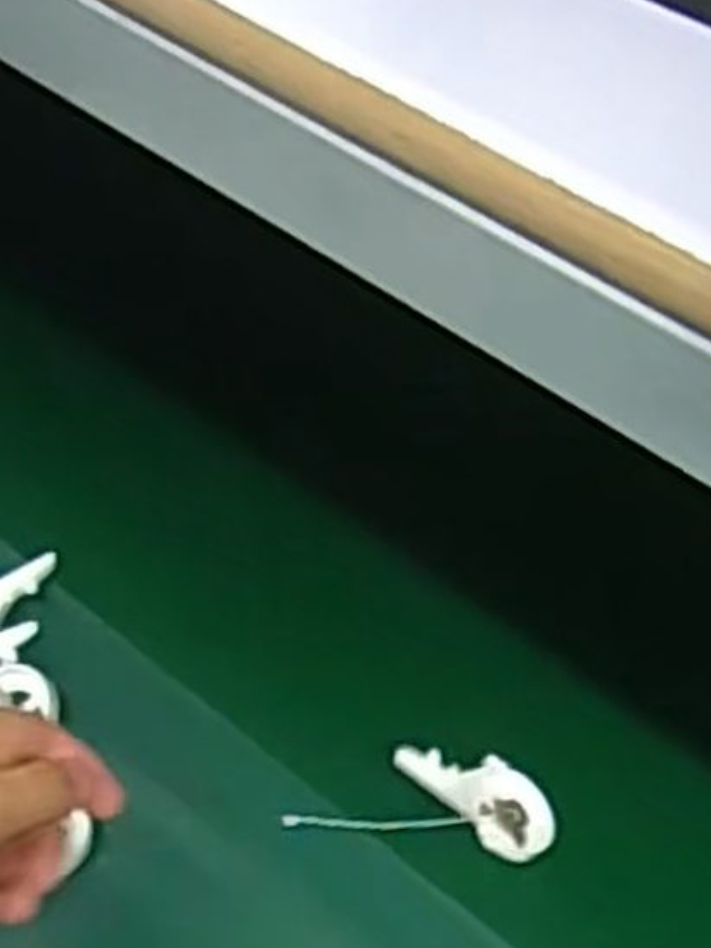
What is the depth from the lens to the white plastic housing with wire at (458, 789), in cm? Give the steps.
Opposite edges: (284, 815), (543, 857)
Real span parallel to the image plane ≈ 12.4 cm
Span in pixels = √((543 − 284)² + (857 − 815)²) = 262 px
Focal length ≈ 1330 px
Distance = focal length × real span / span in pixels = 1330 × 12.4 / 262 = 62.9 cm
